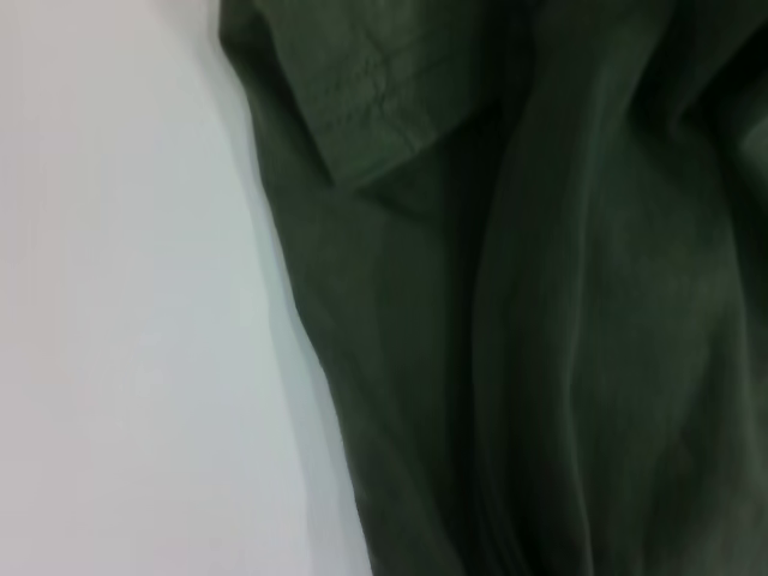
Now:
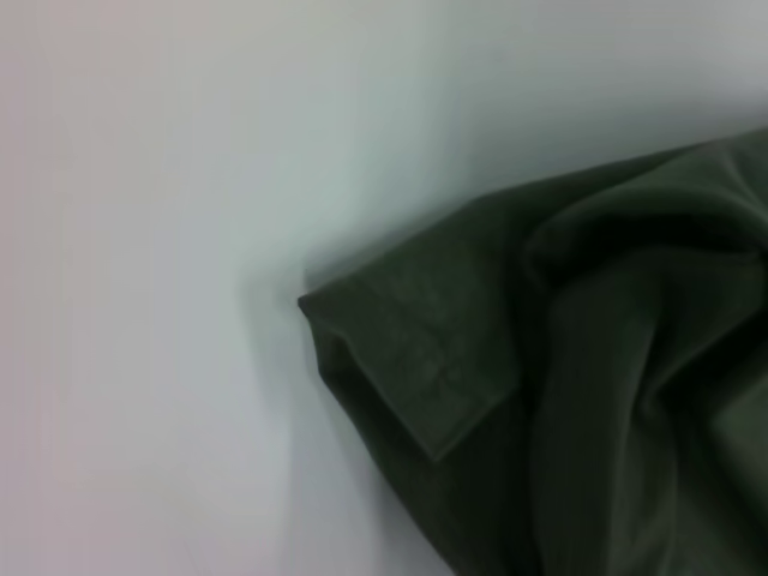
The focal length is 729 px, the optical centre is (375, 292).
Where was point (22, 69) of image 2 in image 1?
out of view
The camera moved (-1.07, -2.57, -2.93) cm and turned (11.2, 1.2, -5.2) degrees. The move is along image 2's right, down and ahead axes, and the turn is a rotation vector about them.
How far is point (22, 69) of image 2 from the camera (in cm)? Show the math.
Match in image 1: out of view, so can't triangulate
Depth ≈ 16.2 cm
